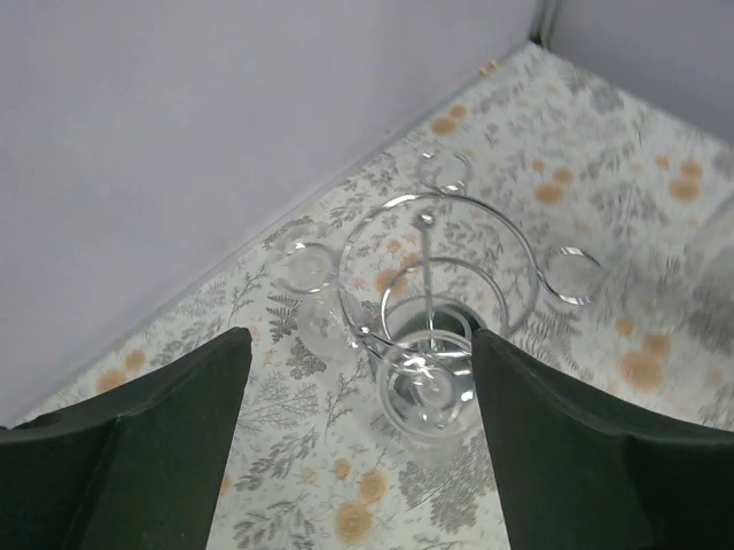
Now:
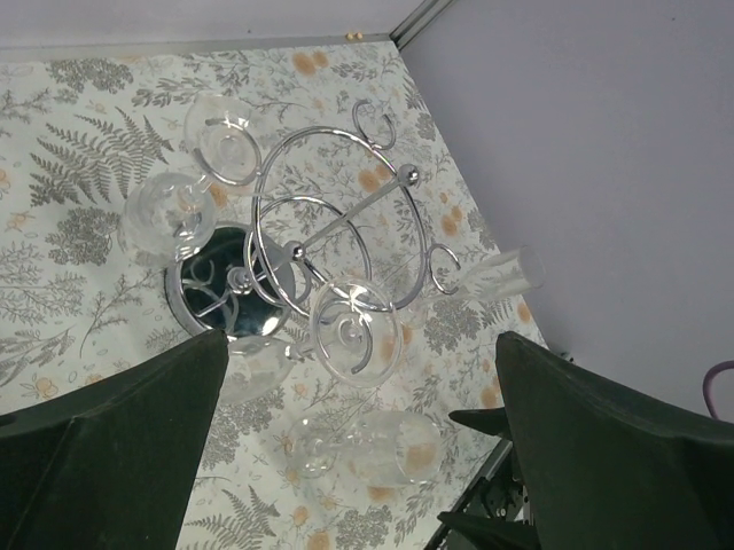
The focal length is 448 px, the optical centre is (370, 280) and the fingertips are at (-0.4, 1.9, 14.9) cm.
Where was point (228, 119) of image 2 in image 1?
[300, 243]
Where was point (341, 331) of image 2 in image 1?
[418, 391]
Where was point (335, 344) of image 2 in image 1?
[413, 406]
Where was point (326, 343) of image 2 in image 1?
[402, 408]
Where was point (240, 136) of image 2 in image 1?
[314, 250]
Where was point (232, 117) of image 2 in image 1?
[303, 239]
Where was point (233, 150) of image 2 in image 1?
[313, 264]
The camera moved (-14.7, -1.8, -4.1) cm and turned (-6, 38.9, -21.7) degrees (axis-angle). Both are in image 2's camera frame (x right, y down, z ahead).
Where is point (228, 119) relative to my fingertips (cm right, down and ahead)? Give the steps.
Match in image 1: (300, 243)
Lens distortion: small
With the camera's turn undone = (300, 243) rotated by (6, -38.9, 21.7) degrees = (-74, 55)
Shift in x = -74 − 228 = -302 px
Pixels from centre = -74 − 370 = -444 px
Depth = (focal length × move right − pixels from centre × move ahead) / shift = (448 × (-14.7) − (-444) × (-4.1)) / (-302) = (-6585.6 − 1820.4) / (-302) = -8406 / (-302) = 27.8 cm
Right of the camera = (x − centre x) × depth / focal length = (228 − 370) × 27.8 / 448 = -8.8 cm
Down from the camera = (y − centre y) × depth / focal length = (119 − 280) × 27.8 / 448 = -10.0 cm
Offset = (right, down, depth) − fingertips = (-8.8, -10.0, 27.8) − (-0.4, 1.9, 14.9) = (-8.4, -11.9, 12.9) cm
Between the fingers? no
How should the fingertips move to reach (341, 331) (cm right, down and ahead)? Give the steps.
Match in image 1: (418, 391)
Lens distortion: small
With the camera's turn undone = (418, 391) rotated by (6, -38.9, 21.7) degrees = (44, 305)
Shift in x = 44 − 341 = -297 px
Pixels from centre = 44 − 370 = -326 px
Depth = (focal length × move right − pixels from centre × move ahead) / shift = (448 × (-14.7) − (-326) × (-4.1)) / (-297) = (-6585.6 − 1336.6) / (-297) = -7922.2 / (-297) = 26.7 cm
Right of the camera = (x − centre x) × depth / focal length = (341 − 370) × 26.7 / 448 = -1.7 cm
Down from the camera = (y − centre y) × depth / focal length = (331 − 280) × 26.7 / 448 = 3.0 cm
Offset = (right, down, depth) − fingertips = (-1.7, 3.0, 26.7) − (-0.4, 1.9, 14.9) = (-1.3, 1.1, 11.8) cm
Between the fingers? no
